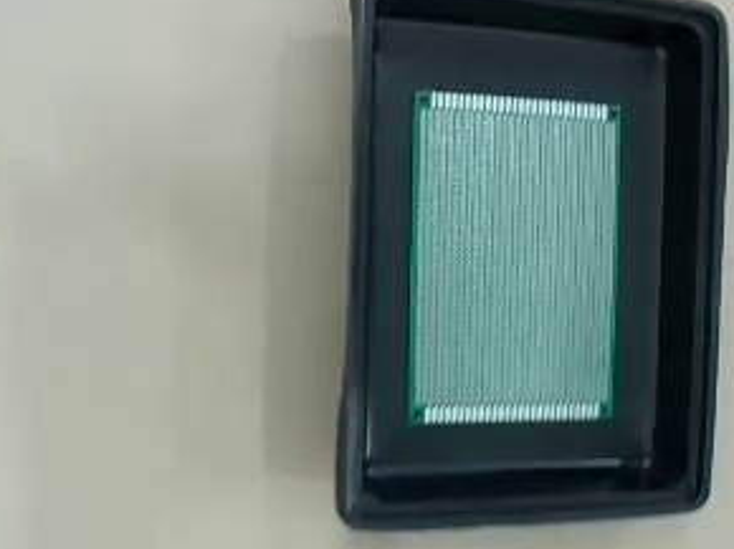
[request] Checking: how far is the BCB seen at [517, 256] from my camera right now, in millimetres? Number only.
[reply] 334
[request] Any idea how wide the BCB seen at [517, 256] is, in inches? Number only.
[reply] 3.1
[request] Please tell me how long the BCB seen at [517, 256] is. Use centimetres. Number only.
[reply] 12.2
